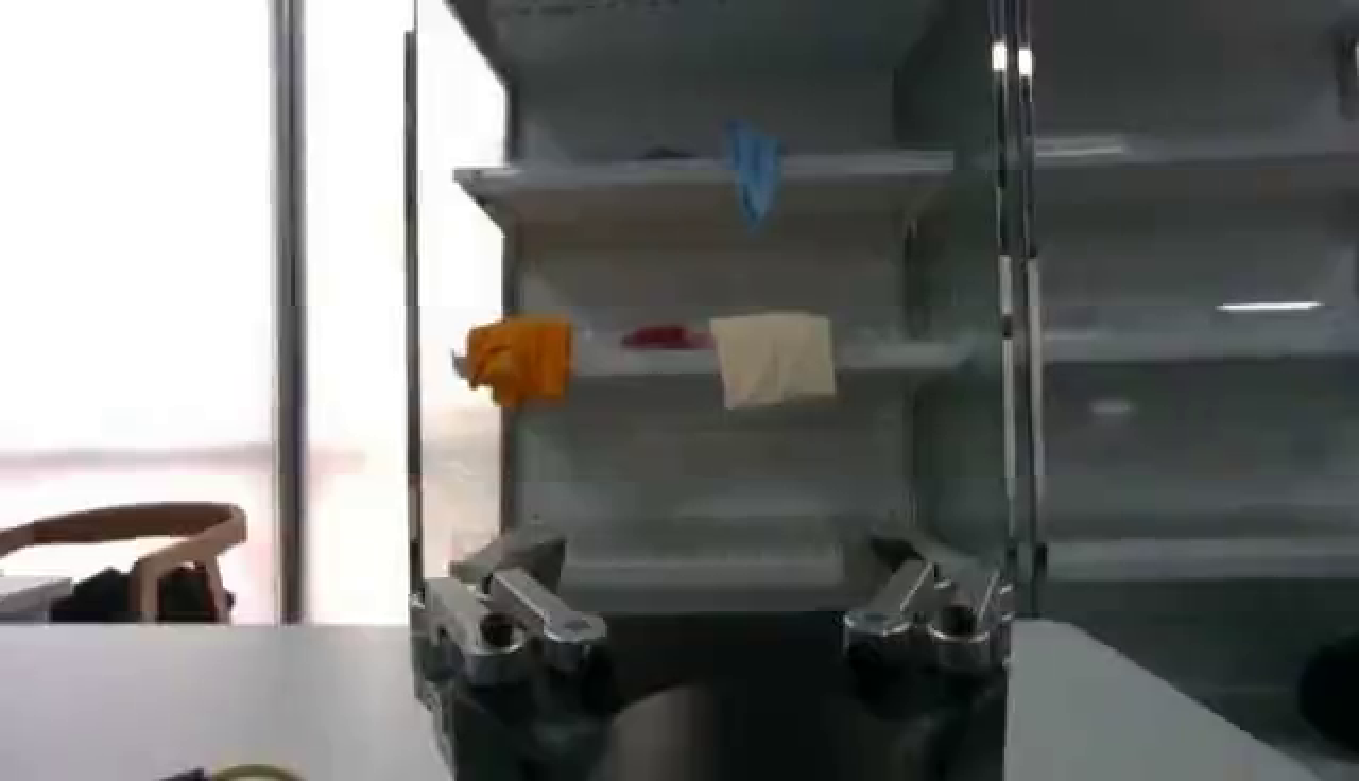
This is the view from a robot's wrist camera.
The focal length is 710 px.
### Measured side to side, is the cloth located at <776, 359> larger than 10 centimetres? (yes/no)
Yes

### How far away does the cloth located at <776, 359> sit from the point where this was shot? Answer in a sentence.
The distance from the camera to the cloth located at <776, 359> is 118.8 centimetres.

